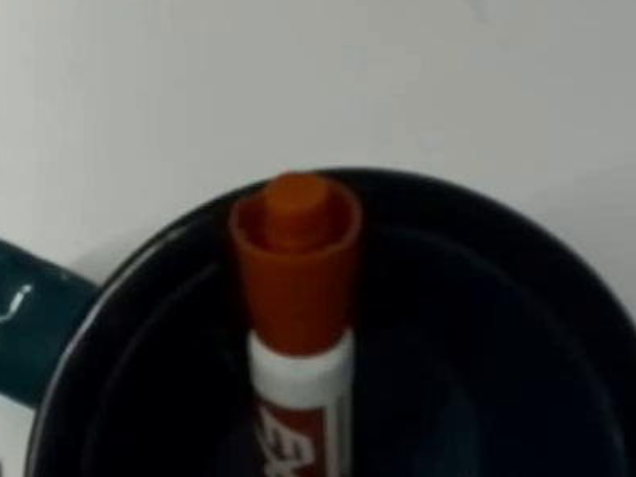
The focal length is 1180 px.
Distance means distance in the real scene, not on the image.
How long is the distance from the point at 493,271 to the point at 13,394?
8.2 centimetres

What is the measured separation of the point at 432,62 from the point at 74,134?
0.086m

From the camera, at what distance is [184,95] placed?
287 millimetres

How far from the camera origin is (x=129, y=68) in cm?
28.7

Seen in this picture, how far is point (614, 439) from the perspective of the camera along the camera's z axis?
0.198 meters

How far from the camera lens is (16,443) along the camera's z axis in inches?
10.86

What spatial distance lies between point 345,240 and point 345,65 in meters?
0.126

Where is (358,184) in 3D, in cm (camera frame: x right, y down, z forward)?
(0.6, -0.8, 19.3)

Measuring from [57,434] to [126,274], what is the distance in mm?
28

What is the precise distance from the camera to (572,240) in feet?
0.968

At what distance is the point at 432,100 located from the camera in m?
0.294

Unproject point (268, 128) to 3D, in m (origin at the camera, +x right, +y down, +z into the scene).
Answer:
(-0.013, -0.026, 0.289)

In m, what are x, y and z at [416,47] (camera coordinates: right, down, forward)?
(0.021, -0.044, 0.295)

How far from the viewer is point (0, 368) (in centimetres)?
19.7

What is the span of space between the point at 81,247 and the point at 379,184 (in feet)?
0.361

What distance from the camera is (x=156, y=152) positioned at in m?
0.285

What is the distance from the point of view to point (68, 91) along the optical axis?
0.284 metres

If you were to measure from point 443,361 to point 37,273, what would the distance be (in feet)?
0.329
